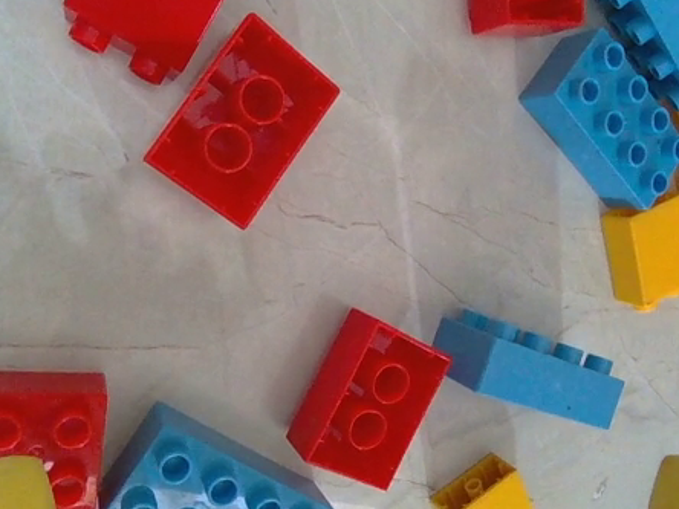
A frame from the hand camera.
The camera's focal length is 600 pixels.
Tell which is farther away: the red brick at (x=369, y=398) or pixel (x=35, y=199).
It's the red brick at (x=369, y=398).
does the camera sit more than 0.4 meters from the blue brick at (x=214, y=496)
no
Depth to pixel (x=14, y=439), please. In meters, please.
Approximately 0.146 meters.
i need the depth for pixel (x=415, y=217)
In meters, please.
Its depth is about 0.208 meters.
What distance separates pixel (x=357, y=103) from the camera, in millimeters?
About 194 millimeters.
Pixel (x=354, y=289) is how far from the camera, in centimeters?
20.2 centimeters from the camera.
